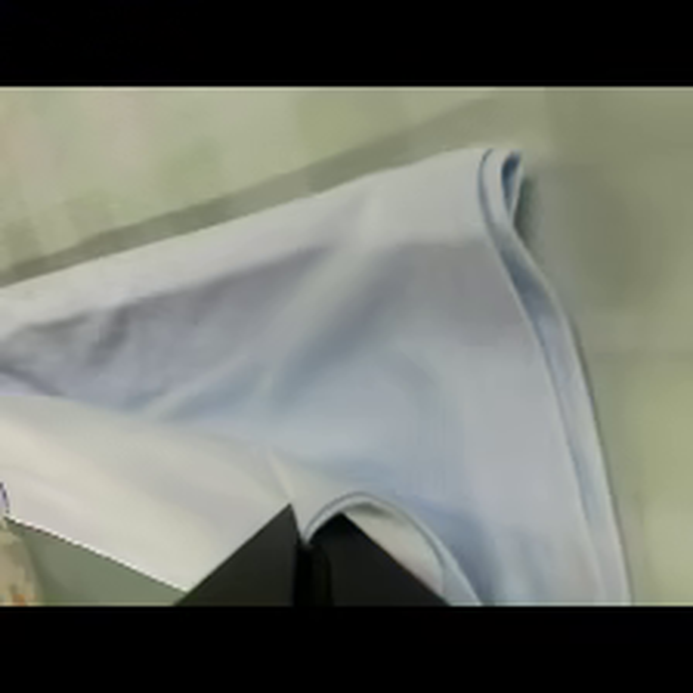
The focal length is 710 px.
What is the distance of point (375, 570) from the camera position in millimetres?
146

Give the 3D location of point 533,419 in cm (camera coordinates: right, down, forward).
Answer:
(6.2, 0.9, 18.9)

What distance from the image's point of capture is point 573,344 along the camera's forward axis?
178mm

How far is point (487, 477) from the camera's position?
202mm

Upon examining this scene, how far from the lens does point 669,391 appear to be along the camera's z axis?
0.166m

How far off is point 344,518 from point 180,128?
6.16 inches

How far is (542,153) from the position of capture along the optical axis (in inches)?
6.58

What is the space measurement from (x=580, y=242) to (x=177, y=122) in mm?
153

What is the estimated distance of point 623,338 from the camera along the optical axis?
0.557ft

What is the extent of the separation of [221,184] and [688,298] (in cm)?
15.6

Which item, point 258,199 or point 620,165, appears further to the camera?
point 258,199

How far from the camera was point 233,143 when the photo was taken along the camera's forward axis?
0.239m

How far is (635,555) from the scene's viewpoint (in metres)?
0.188

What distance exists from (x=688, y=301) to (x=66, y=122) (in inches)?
10.15

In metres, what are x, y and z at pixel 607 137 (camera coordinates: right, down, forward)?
(0.067, -0.054, 0.156)

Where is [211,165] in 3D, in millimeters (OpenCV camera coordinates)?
(-31, -78, 251)

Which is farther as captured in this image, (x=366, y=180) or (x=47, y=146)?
(x=47, y=146)

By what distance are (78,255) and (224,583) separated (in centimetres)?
24.1

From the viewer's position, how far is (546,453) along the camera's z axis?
0.622ft

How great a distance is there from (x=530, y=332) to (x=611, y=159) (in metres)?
0.046

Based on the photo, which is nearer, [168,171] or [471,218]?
[471,218]
